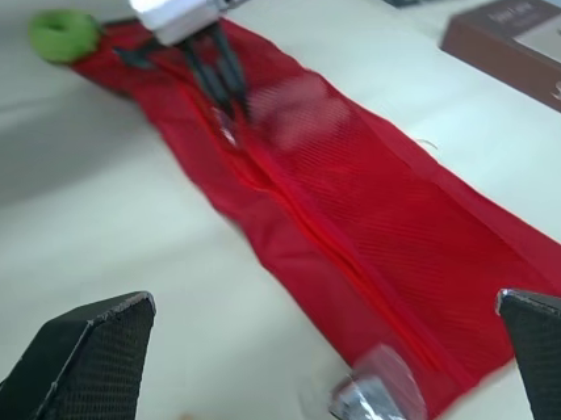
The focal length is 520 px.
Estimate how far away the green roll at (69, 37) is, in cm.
43.0
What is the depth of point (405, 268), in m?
0.332
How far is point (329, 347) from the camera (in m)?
0.296
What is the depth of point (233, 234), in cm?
34.6
